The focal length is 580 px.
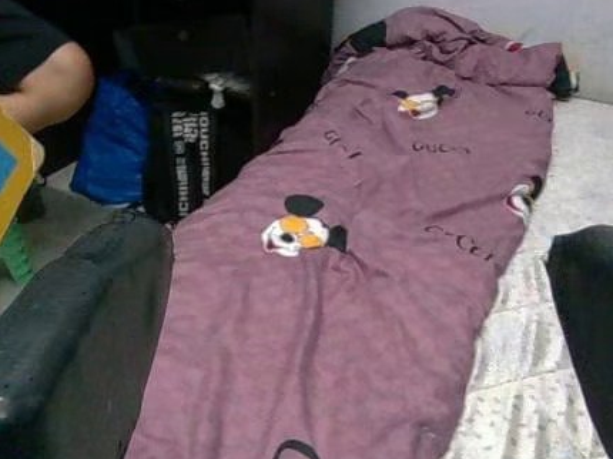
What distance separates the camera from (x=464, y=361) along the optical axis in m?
0.585

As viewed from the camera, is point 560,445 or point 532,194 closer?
point 560,445

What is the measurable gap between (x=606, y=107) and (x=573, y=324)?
4.182ft

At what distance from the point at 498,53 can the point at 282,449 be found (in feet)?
3.273

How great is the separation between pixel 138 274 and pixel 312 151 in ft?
2.852

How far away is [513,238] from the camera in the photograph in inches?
30.44

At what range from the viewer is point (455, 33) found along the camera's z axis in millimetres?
1243

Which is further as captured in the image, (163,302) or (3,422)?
(163,302)

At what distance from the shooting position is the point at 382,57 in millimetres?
1235

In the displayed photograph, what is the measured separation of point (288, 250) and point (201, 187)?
2.139 ft

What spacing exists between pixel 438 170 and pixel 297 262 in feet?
0.991

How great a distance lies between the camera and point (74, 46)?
991 mm

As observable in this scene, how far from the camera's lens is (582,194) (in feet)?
2.959

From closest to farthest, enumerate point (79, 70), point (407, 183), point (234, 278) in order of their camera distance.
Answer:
1. point (234, 278)
2. point (407, 183)
3. point (79, 70)

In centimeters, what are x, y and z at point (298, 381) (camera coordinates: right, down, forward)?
(-0.7, 14.3, 55.3)

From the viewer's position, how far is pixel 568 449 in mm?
526

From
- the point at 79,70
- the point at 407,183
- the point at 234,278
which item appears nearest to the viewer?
the point at 234,278

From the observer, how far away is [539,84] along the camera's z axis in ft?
3.748

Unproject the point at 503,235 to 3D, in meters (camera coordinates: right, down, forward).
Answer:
(0.262, 0.008, 0.766)

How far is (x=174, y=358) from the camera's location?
58.2 cm

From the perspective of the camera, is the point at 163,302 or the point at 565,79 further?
the point at 565,79

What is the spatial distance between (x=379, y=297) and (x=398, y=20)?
84.3 cm

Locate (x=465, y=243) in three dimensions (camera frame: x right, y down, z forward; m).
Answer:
(0.203, 0.017, 0.741)
